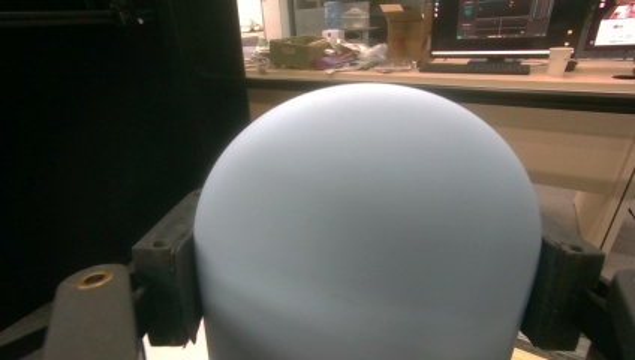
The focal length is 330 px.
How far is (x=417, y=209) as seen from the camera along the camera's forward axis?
64 millimetres

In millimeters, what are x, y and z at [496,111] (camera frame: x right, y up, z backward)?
(753, 285, -1360)

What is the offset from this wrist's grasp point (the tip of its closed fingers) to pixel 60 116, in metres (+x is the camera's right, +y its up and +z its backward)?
(-0.821, 0.208, -0.911)

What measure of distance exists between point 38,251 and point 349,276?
1.34 meters

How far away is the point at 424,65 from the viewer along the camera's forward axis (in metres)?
1.58

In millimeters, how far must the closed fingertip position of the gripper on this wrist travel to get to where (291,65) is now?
1743

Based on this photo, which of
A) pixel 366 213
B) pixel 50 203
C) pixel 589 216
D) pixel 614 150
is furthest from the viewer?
pixel 589 216

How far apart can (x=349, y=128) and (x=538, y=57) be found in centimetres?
180.6

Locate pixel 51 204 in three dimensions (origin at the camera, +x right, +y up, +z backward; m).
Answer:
(-0.857, -0.081, -1.044)

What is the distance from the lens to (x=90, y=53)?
1.06 m

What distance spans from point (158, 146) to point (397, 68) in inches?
43.23

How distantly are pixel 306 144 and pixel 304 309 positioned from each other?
0.110 ft

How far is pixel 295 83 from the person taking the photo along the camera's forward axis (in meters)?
1.15

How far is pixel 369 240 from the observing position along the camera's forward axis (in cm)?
6.4

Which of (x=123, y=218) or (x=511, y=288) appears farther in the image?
(x=123, y=218)

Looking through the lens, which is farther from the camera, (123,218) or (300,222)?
(123,218)

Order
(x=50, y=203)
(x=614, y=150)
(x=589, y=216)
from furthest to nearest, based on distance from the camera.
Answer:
(x=589, y=216), (x=614, y=150), (x=50, y=203)

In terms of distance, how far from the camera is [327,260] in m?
0.07

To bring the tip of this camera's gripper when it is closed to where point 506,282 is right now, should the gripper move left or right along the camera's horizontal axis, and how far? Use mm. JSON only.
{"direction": "right", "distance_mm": 31}

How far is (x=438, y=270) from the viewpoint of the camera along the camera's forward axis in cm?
6.4

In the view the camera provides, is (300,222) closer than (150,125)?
Yes

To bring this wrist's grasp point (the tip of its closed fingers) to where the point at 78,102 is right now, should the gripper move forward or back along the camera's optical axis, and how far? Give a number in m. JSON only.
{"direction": "forward", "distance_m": 0.944}

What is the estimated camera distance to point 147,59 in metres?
1.20

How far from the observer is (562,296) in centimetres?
7.0

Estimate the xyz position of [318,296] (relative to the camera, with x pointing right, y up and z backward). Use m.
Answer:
(0.000, -0.023, -0.065)

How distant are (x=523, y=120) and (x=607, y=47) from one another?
47.2 cm

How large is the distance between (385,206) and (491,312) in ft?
0.11
